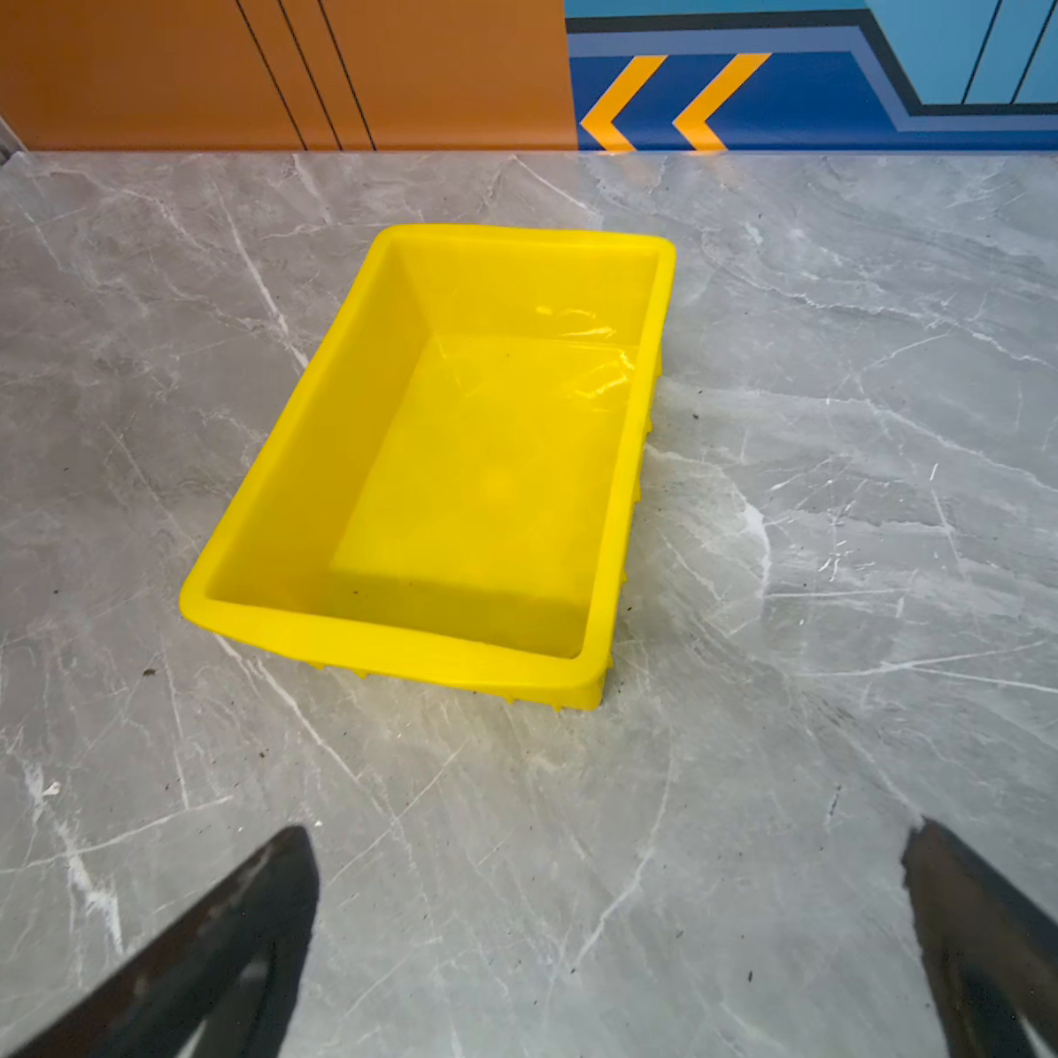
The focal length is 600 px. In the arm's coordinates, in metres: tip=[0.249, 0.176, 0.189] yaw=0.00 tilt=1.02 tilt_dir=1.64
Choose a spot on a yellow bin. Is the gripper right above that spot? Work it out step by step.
Yellow bin: pixel (414, 547)
Spot straight below the gripper: (650, 884)
Offset right in the image ≈ -0.124 m
Offset up in the image ≈ 0.152 m
Image right, in the arm's axes = (cos(yaw), sin(yaw)) = (cos(0.00), sin(0.00)) = (1.000, 0.000)
Image up, in the arm's axes = (-sin(yaw), cos(yaw)) = (0.000, 1.000)
Move = offset right · image right + offset up · image up = -0.124 · (1.000, 0.000) + 0.152 · (0.000, 1.000) = (-0.124, 0.152) m
Target = tip + move = (0.249, 0.176) + (-0.124, 0.152) = (0.125, 0.328) m
Length of the move = √((-0.124)² + 0.152²) = 0.196 m
Lined up (within 0.02 m)? 0.196 ≥ 0.02, so no
